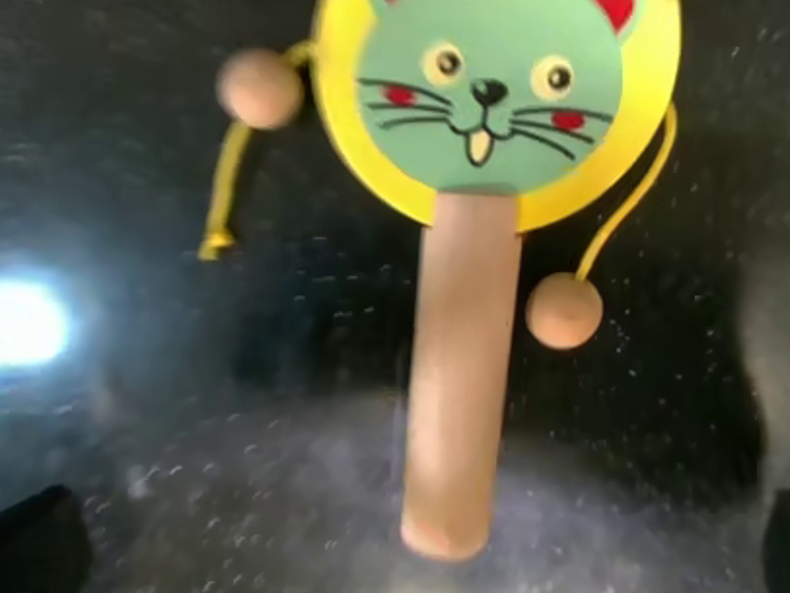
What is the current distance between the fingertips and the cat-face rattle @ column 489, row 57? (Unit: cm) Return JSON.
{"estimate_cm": 6.7}

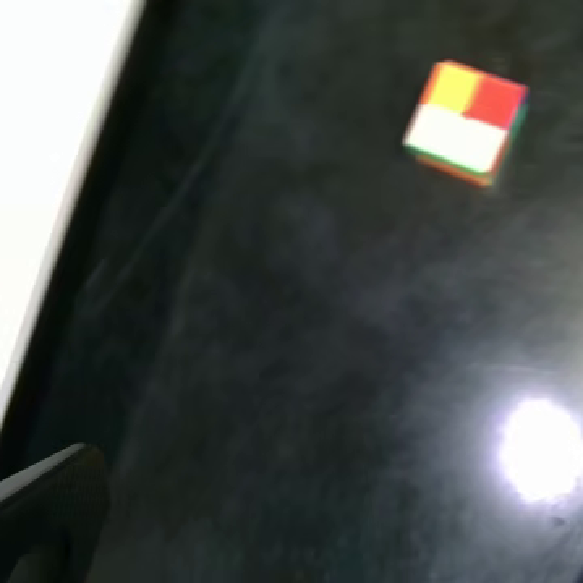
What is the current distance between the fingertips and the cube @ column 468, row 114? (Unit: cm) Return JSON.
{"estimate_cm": 24.1}

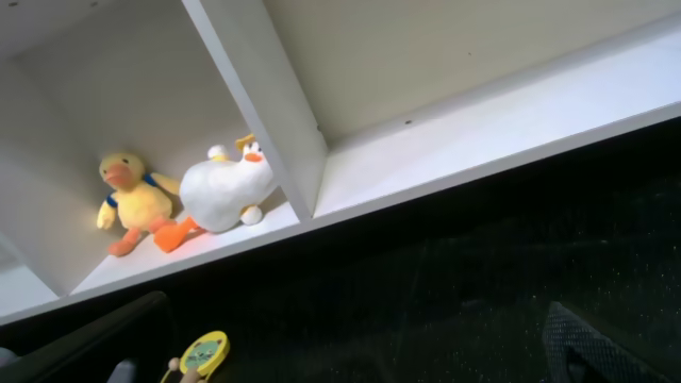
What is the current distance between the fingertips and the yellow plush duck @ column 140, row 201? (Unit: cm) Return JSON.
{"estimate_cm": 43.0}

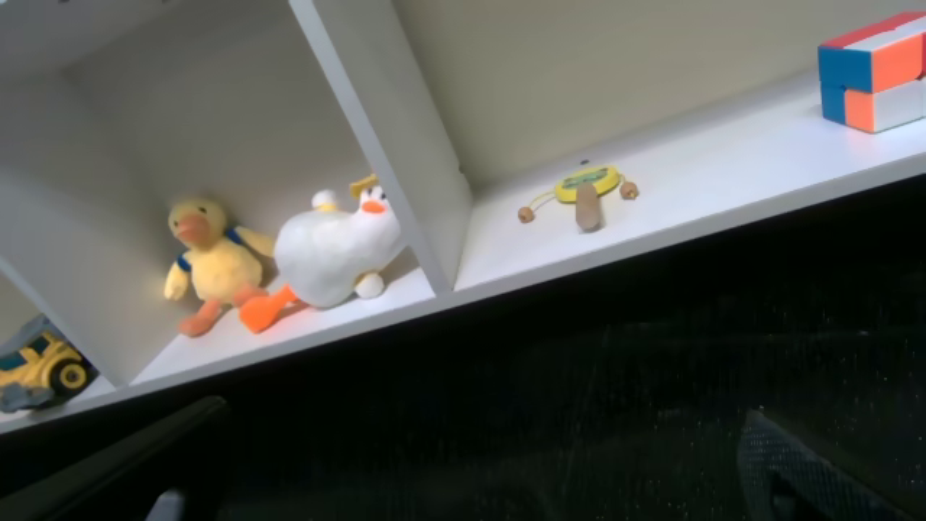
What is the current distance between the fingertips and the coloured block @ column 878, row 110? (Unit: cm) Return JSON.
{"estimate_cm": 32.2}

